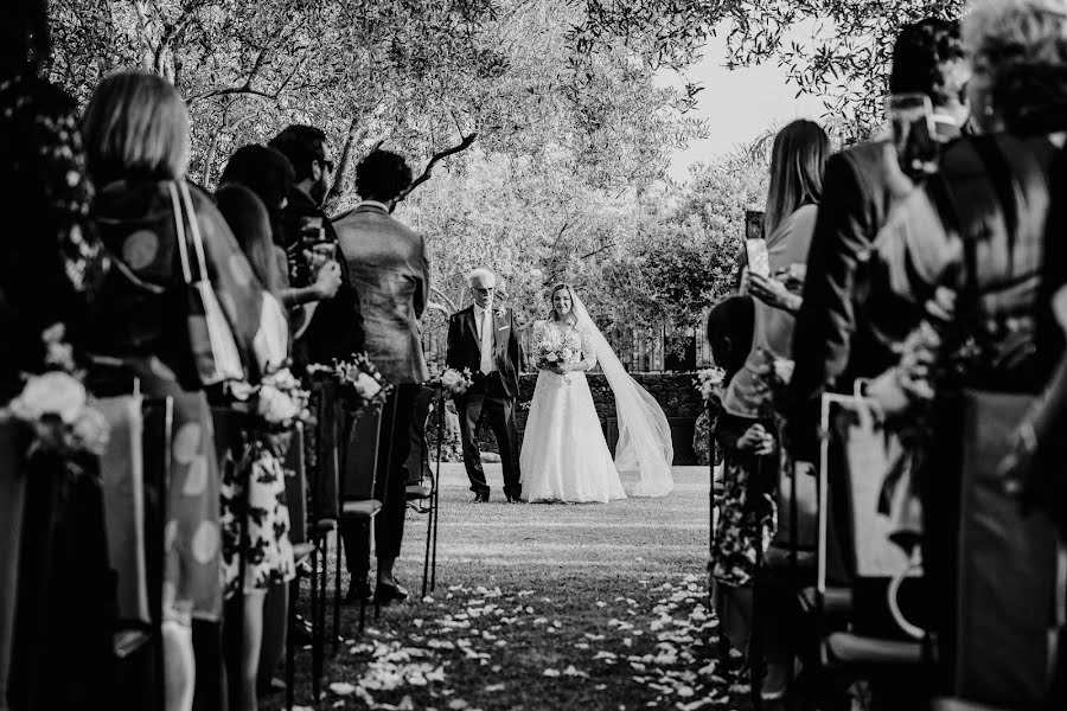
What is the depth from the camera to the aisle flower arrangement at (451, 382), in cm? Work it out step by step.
Edge pixels: (428, 380), (473, 384)
Physical size across the line of sight: about 30.8 cm
Apparent size = sqrt((473 - 428)^2 + (384 - 380)^2) = 45 px
Focal length: about 1330 px
Distance from the camera = focal length * physical size / apparent size = 1330 * 30.8 / 45 = 910.3 cm
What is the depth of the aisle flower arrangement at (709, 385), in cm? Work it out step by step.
Edge pixels: (714, 367), (714, 403)
Physical size across the line of sight: about 17.1 cm
Apparent size = 403 - 367 = 36 px
Distance from the camera = focal length * physical size / apparent size = 1330 * 17.1 / 36 = 631.8 cm
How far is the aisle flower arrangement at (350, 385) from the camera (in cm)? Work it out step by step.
Edge pixels: (309, 381), (385, 381)
Physical size across the line of sight: about 34.3 cm
Apparent size = 385 - 309 = 76 px
Distance from the camera = focal length * physical size / apparent size = 1330 * 34.3 / 76 = 600.2 cm
